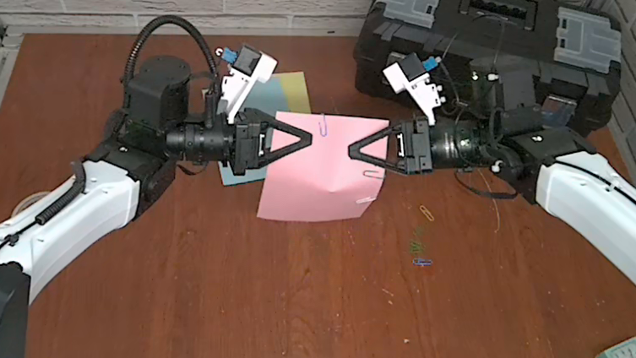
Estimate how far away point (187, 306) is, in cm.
88.6
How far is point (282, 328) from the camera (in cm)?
86.9
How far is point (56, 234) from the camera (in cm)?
51.9
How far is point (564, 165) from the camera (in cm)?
58.3
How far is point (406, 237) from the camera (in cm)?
95.8
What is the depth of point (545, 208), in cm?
61.1
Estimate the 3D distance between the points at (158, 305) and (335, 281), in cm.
26.3
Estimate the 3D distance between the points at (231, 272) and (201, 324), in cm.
8.6
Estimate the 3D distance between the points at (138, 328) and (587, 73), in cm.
76.6
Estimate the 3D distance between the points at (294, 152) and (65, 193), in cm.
28.8
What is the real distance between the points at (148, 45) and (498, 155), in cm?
39.0
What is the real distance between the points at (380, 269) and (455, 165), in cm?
27.7
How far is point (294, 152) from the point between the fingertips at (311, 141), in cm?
2.5
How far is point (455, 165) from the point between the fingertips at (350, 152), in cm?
12.9
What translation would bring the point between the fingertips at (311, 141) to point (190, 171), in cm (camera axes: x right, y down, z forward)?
-14.8, 3.7, -0.2
